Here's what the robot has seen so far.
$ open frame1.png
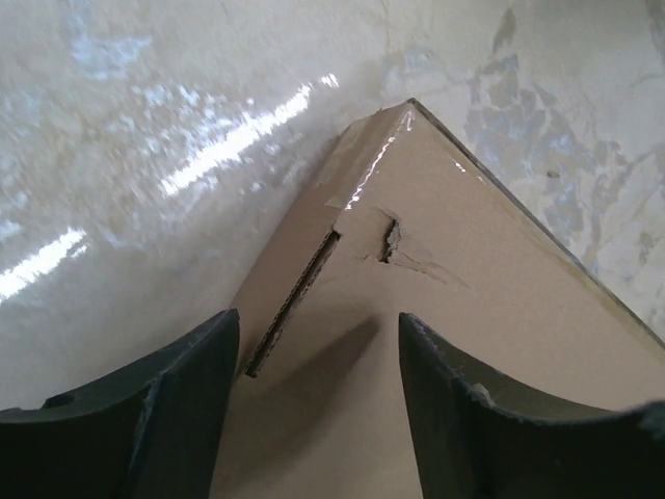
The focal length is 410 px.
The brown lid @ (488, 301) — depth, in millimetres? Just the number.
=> 181
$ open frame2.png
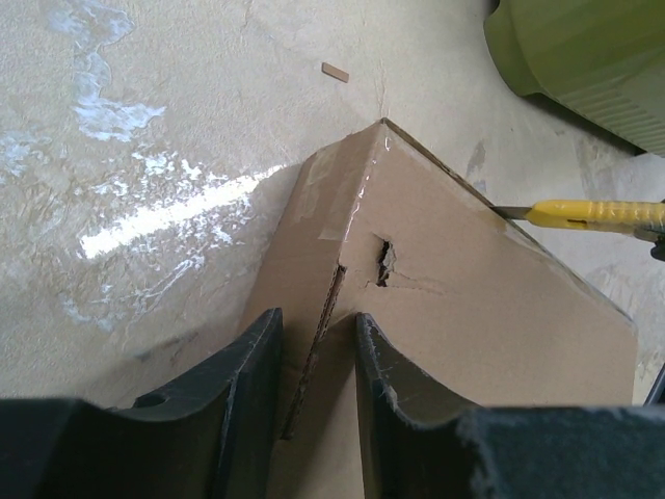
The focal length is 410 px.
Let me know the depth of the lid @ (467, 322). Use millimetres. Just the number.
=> 179
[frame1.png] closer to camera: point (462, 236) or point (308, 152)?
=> point (462, 236)
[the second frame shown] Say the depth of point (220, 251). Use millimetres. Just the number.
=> 183
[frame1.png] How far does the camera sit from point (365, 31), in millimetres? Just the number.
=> 219
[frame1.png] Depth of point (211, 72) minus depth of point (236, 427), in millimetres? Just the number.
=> 50
